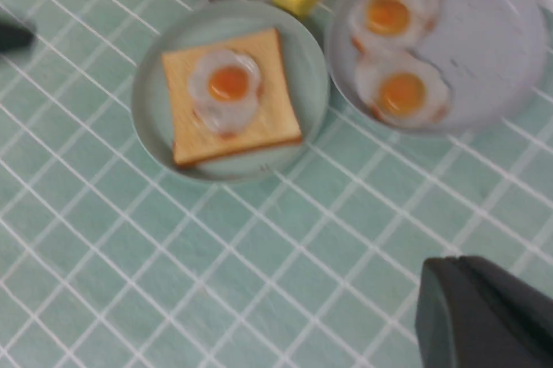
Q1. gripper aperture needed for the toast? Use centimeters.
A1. 10.9

